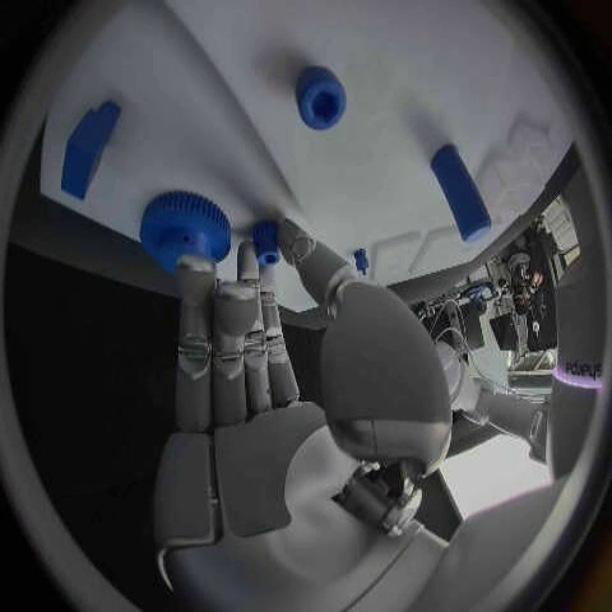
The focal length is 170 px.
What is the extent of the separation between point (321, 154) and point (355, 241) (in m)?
0.10

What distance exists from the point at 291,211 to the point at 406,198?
0.08 meters

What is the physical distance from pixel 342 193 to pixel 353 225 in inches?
1.59

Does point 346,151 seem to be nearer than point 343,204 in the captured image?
Yes

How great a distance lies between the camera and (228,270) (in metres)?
0.17

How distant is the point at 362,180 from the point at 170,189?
111mm

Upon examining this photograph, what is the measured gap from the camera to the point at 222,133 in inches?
2.26

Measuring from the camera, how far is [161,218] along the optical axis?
0.251 ft

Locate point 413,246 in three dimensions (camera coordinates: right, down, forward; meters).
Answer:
(0.126, -0.053, 0.164)

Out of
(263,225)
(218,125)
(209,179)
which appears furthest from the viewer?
(263,225)

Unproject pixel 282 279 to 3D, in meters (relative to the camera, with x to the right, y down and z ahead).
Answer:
(-0.023, -0.026, 0.211)

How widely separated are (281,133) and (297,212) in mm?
59

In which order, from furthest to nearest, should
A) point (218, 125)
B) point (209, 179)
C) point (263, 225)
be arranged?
point (263, 225), point (209, 179), point (218, 125)

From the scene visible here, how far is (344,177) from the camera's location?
0.08 metres

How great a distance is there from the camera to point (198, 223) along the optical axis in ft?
0.29

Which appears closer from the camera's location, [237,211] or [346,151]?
[346,151]

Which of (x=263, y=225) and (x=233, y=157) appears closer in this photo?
(x=233, y=157)

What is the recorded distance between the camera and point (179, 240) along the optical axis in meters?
0.09

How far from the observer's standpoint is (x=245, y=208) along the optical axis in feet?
0.34

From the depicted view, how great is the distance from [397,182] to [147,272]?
24.5cm

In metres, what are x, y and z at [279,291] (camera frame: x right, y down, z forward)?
(-0.030, -0.017, 0.245)

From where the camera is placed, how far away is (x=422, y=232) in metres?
0.15

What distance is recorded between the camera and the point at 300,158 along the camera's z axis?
2.69 inches
